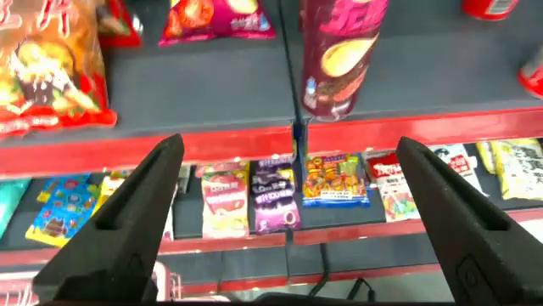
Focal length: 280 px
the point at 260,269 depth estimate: 1008 millimetres.
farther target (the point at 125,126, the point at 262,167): The point at 262,167.
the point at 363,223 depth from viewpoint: 668 millimetres.
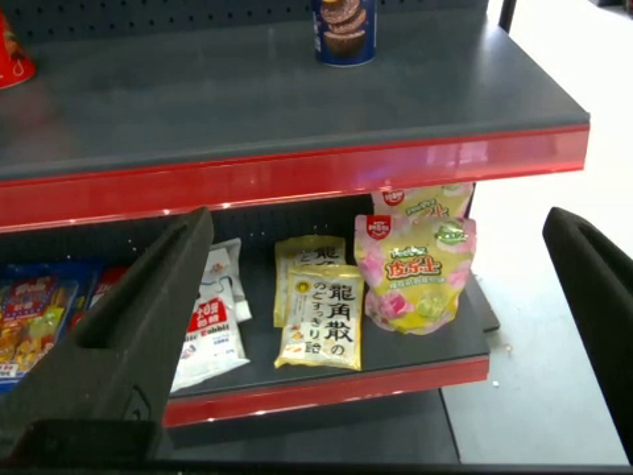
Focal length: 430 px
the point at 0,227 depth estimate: 360 millimetres.
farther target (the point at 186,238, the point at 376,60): The point at 376,60.
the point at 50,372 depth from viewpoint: 76 millimetres.
